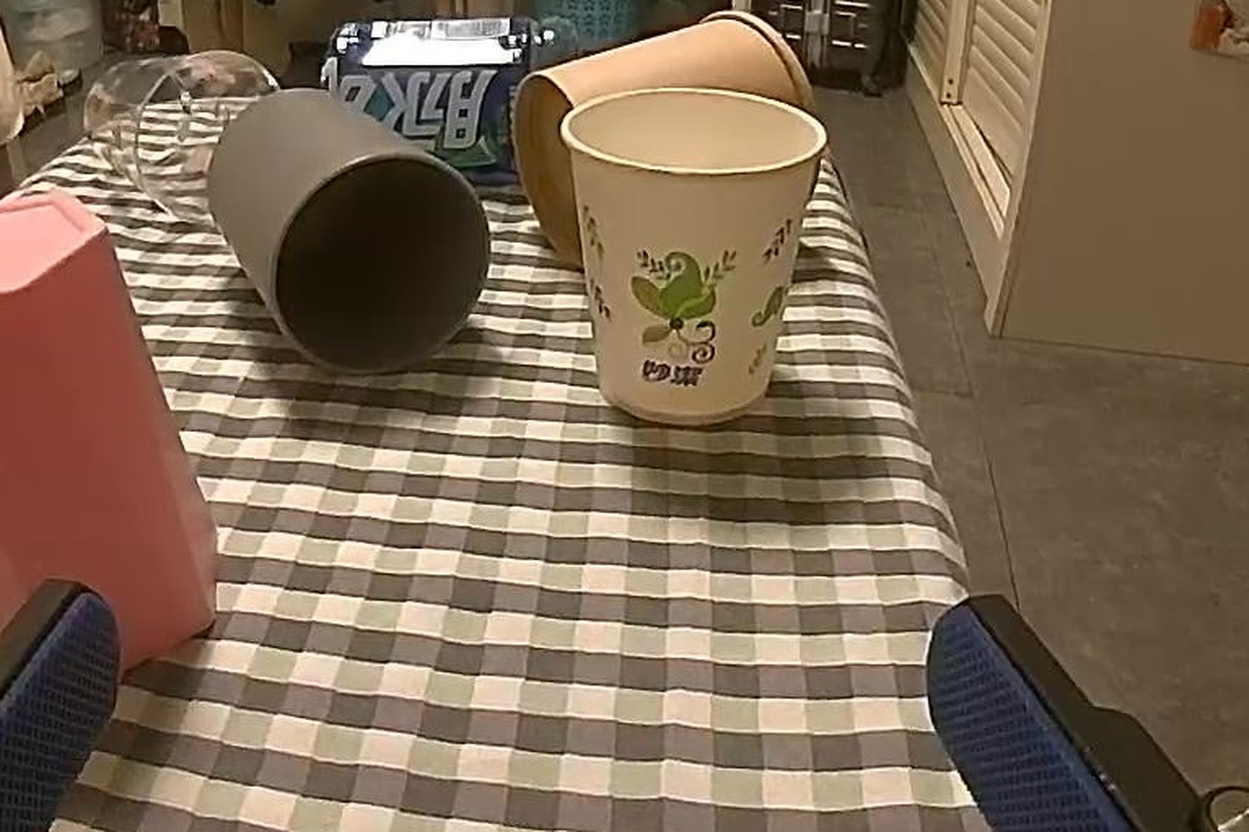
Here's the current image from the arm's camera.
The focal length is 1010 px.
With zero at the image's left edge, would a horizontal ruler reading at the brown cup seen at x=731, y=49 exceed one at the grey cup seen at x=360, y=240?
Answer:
yes
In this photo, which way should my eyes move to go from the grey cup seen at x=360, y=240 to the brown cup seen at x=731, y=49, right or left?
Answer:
right
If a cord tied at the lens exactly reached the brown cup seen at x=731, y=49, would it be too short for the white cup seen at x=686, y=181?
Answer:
no
